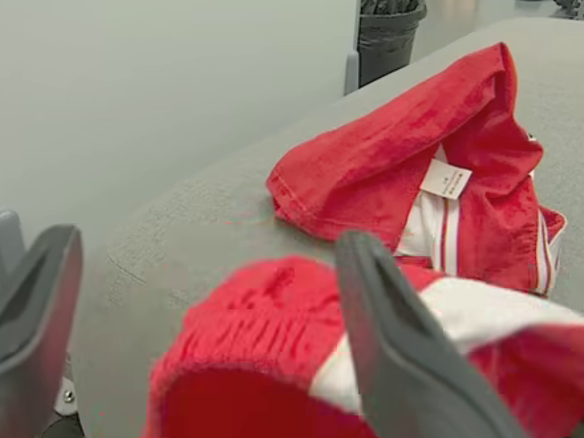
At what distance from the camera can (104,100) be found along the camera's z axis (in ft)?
3.003

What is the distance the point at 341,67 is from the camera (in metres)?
1.482

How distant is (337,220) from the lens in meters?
0.518

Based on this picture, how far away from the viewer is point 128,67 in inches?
36.75

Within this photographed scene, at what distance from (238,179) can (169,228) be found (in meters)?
0.099

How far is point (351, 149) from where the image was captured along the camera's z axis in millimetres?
526

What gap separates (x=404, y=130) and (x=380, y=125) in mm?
28

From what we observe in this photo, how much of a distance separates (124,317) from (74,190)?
1.396 feet

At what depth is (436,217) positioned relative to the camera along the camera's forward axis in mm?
503

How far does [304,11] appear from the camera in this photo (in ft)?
4.222

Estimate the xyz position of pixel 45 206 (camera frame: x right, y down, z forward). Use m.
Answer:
(-0.343, -0.017, 0.877)

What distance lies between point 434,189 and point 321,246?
0.095m

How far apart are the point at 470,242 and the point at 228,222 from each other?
0.204 m

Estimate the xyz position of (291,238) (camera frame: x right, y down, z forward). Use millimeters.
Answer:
(-1, 16, 549)

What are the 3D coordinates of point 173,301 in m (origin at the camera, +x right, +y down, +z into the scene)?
(-0.095, 0.067, 0.520)

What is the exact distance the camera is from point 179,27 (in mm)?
1002

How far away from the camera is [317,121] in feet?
2.646

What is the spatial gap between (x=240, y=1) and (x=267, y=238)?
2.236 feet
